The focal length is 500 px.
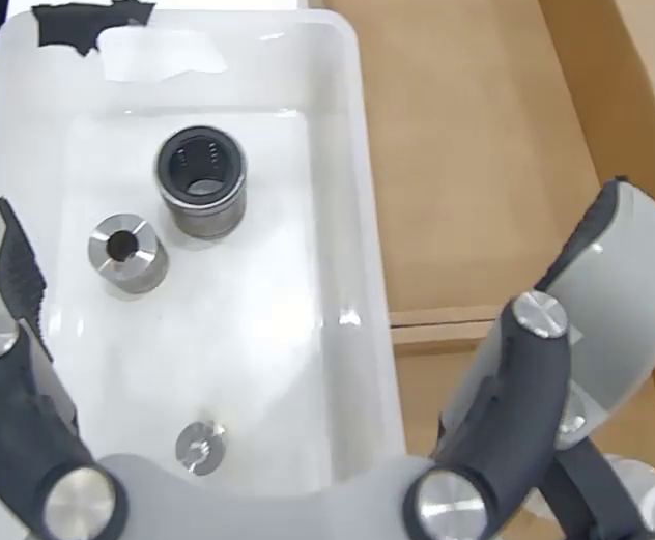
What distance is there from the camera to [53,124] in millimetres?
317

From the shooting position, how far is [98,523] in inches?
2.34

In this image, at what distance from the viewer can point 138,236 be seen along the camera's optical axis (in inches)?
10.65

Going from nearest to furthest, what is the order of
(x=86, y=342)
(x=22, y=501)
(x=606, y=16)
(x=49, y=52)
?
(x=22, y=501)
(x=49, y=52)
(x=86, y=342)
(x=606, y=16)

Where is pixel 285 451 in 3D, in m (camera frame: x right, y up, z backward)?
(-0.026, -0.104, -0.312)

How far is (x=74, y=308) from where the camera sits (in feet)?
1.006

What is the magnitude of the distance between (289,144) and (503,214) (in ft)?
0.519

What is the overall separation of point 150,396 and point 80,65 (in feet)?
0.673

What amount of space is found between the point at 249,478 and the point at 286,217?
0.157 metres

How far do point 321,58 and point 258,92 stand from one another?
0.201 ft

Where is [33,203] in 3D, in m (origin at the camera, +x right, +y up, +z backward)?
(-0.188, 0.040, -0.301)

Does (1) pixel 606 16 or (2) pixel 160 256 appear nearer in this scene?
(2) pixel 160 256

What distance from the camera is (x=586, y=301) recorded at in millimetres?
92

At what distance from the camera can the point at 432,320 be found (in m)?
0.268

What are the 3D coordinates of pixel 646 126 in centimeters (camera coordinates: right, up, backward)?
(21.2, 9.3, -32.4)

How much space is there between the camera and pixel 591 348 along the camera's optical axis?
0.094 metres

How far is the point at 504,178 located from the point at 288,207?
158mm

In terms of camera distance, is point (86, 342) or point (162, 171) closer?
point (162, 171)

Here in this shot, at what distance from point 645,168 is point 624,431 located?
0.553 ft

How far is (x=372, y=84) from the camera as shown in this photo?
14.19 inches

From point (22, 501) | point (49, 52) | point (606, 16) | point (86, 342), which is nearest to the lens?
point (22, 501)

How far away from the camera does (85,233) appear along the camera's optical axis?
31.5cm

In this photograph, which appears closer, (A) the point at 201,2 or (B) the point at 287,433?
(B) the point at 287,433
